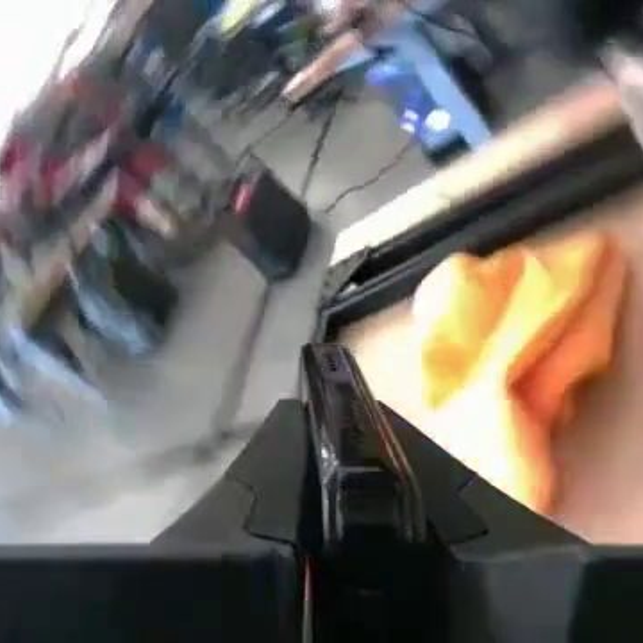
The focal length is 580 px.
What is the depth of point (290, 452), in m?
0.08
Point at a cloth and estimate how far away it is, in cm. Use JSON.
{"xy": [515, 309], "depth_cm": 32.6}
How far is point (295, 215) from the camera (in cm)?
301.9
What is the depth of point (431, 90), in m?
1.95
